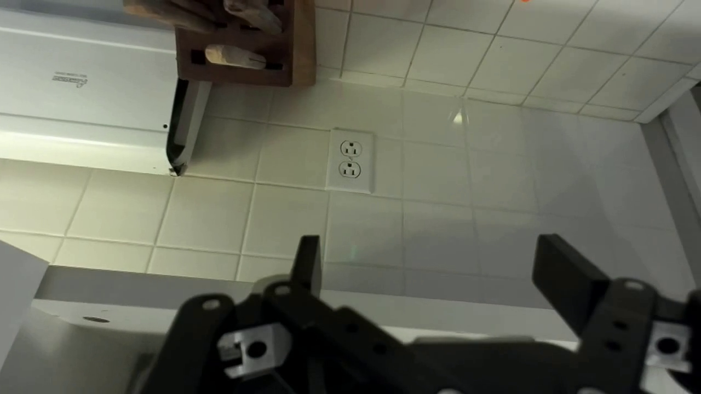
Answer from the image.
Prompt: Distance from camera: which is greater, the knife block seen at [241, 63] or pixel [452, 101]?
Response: Pixel [452, 101] is more distant.

